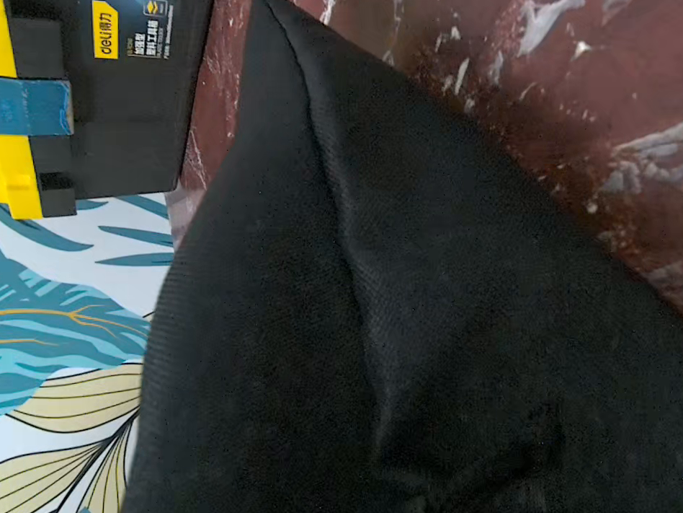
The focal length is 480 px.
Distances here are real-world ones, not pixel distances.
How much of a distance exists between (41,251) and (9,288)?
0.179ft

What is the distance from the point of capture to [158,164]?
0.582 meters

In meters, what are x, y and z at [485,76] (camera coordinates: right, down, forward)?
(0.050, -0.058, 0.160)

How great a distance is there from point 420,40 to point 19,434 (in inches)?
27.06

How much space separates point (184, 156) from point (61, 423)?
355 millimetres

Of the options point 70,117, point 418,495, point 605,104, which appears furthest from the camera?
point 70,117

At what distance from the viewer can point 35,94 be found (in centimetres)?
43.6

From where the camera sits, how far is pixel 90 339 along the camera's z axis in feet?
2.374

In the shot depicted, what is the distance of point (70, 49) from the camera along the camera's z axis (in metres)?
0.420

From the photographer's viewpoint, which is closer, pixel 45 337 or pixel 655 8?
pixel 655 8

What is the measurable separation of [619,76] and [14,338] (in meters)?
0.753

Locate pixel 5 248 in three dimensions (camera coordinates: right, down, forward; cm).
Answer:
(-41.0, -1.0, 71.2)

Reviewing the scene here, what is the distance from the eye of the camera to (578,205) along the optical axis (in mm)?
133

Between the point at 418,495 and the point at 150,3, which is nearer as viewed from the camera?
the point at 418,495

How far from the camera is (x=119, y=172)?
56.8 centimetres

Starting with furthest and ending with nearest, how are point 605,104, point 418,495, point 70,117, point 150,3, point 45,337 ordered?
point 45,337
point 70,117
point 150,3
point 605,104
point 418,495

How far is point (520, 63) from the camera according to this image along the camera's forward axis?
0.478 feet

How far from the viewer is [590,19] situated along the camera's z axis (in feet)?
0.399

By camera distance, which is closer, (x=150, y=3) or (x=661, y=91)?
(x=661, y=91)

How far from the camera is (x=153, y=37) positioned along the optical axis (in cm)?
43.1

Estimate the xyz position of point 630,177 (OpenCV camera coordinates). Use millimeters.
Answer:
(77, -20, 117)

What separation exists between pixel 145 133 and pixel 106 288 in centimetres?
29.2

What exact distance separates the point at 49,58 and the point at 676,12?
1.414 ft
